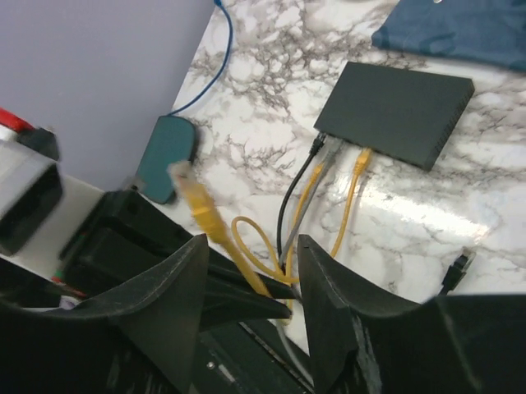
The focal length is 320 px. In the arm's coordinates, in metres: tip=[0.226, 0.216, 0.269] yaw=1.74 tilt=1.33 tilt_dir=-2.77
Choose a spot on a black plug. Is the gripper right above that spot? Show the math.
Black plug: pixel (457, 270)
Going straight down, the gripper lands at: (415, 286)
Gap right in the image ≈ 0.044 m
Gap up in the image ≈ 0.010 m
Image right, in the arm's axes = (cos(yaw), sin(yaw)) = (cos(1.74), sin(1.74)) = (-0.168, 0.986)
Image up, in the arm's axes = (-sin(yaw), cos(yaw)) = (-0.986, -0.168)
Move = gap right × image right + gap up × image up = 0.044 × (-0.168, 0.986) + 0.010 × (-0.986, -0.168) = (-0.017, 0.042) m
New position = tip + move = (0.226, 0.216) + (-0.017, 0.042) = (0.209, 0.258) m
Length of the move = √((-0.017)² + 0.042²) = 0.045 m
Lined up (within 0.02 m)? 0.045 ≥ 0.02, so no
